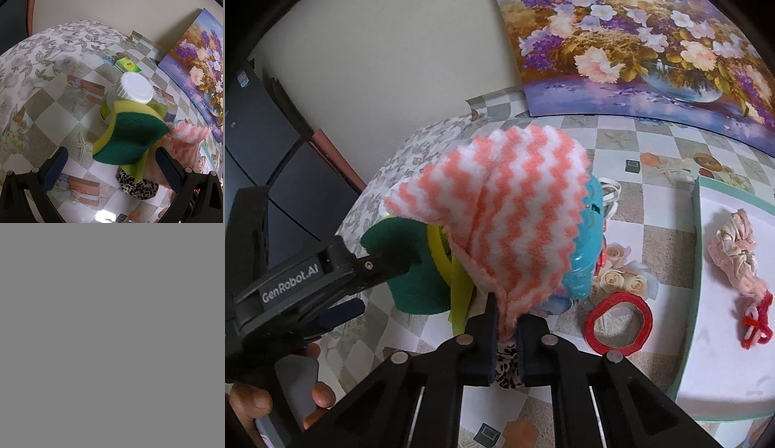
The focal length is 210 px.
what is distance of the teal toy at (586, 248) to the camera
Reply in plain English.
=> Roughly 10.8 cm from the viewpoint.
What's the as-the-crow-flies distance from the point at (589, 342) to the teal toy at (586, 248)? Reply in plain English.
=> 8.1 cm or so.
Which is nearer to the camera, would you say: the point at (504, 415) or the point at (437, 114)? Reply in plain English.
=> The point at (504, 415), by the look of it.
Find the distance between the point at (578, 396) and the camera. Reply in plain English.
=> About 4.8 cm from the camera.
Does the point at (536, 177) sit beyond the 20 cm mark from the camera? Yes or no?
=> no
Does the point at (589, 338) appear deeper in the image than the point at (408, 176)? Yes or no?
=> no
